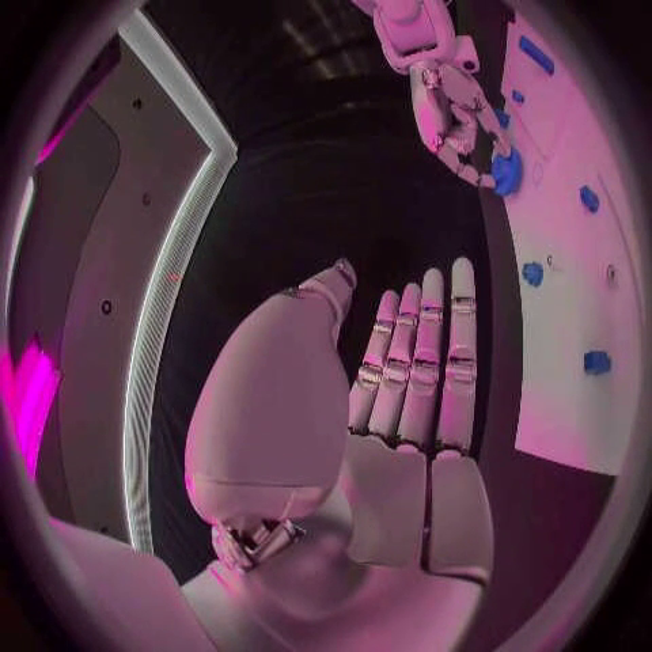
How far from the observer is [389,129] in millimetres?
725

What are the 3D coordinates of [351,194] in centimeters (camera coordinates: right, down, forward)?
(9.0, -44.0, 70.3)

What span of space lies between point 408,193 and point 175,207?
1.552 m

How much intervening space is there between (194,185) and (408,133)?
1.520 metres

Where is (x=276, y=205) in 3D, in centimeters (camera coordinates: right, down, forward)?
(-27.8, -49.7, 86.2)

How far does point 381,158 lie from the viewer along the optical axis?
0.696m

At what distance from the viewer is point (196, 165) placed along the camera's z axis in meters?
1.046

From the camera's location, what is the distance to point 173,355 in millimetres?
944

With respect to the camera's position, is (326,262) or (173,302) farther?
(173,302)

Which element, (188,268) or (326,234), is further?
(188,268)

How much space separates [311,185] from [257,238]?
1.128 feet

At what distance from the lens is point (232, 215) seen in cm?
100.9

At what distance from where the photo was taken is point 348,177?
2.406ft

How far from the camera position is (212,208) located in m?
1.176

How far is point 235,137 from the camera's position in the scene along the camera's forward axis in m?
1.217

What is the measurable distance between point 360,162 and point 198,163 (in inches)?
52.71

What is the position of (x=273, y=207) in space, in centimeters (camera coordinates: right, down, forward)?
(-29.5, -49.5, 86.8)

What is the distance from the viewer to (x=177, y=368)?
0.896 metres

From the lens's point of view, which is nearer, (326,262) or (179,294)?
(326,262)

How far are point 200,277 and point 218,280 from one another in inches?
9.01

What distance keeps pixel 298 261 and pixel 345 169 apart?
1.438ft
